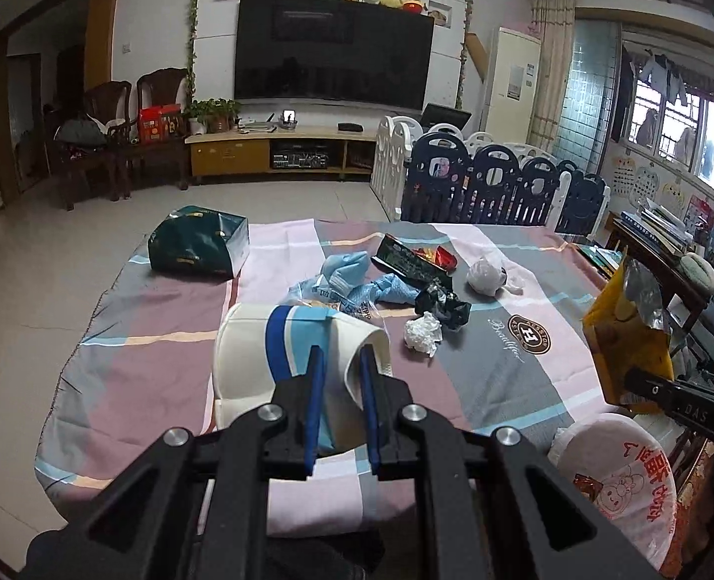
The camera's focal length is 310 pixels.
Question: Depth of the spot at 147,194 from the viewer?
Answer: About 76.4 in.

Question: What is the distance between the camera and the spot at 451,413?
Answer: About 11.9 in.

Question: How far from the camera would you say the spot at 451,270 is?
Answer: About 21.2 in.

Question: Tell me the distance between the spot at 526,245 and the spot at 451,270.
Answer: About 12.1 in.

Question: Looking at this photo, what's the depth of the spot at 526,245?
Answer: About 27.0 in.

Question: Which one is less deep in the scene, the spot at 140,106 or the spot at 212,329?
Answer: The spot at 212,329.

